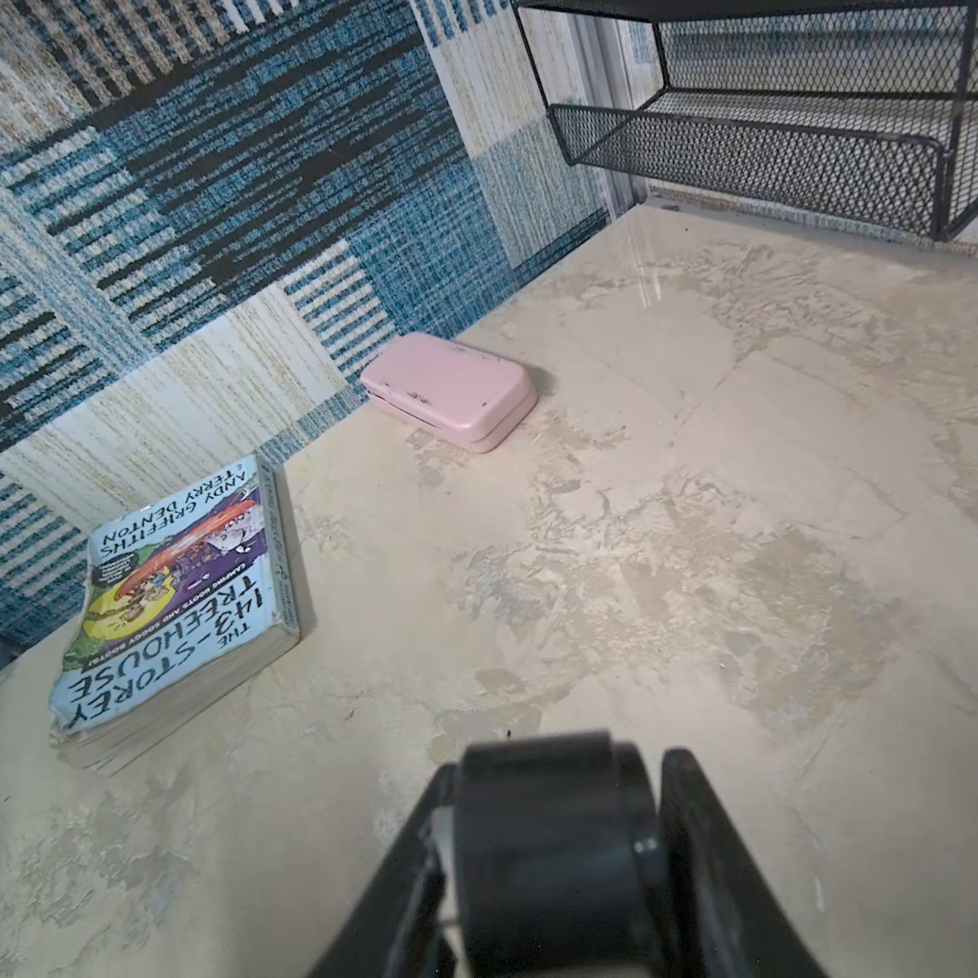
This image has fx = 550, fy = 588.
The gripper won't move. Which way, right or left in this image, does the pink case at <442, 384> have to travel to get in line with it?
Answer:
Right
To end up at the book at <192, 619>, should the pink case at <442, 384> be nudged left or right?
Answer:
Left
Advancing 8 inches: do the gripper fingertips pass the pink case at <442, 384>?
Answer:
No
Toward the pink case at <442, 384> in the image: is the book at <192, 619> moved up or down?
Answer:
Up
